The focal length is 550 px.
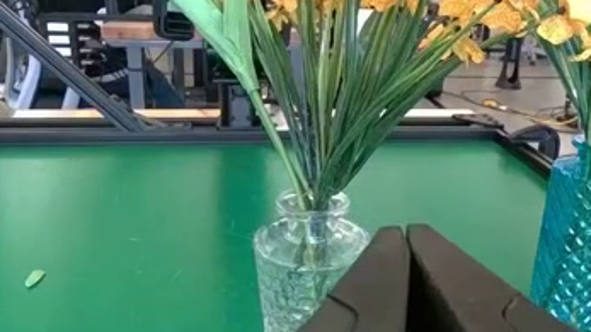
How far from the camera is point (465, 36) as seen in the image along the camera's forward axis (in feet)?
0.806

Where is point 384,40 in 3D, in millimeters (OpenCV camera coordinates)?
(45, -64, 275)

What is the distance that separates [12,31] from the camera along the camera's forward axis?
27.62 inches

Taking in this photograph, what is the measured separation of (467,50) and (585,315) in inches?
8.90

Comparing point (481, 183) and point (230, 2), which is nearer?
point (230, 2)

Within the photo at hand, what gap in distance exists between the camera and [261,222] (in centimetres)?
53.5

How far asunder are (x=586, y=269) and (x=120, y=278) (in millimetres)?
342

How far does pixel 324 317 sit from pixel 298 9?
25.3 centimetres

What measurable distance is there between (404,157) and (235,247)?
1.044 feet

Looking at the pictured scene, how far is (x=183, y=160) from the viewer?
2.274 feet

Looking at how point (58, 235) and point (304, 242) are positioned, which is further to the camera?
point (58, 235)

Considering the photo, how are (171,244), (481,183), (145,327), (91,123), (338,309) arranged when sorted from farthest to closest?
(91,123)
(481,183)
(171,244)
(145,327)
(338,309)

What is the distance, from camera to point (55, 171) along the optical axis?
656 millimetres

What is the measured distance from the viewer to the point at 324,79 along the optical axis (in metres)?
0.296

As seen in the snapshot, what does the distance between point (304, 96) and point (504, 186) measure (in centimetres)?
40.0

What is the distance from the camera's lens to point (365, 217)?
1.788 ft

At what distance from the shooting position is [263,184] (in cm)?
62.4

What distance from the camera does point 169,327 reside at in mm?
379

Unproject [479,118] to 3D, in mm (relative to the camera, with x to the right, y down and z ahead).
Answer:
(290, -75, 841)

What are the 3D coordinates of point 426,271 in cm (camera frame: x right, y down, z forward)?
(2.0, 1.6, 8.3)

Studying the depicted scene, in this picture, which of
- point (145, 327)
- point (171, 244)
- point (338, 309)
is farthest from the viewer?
point (171, 244)

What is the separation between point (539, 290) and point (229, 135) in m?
0.481
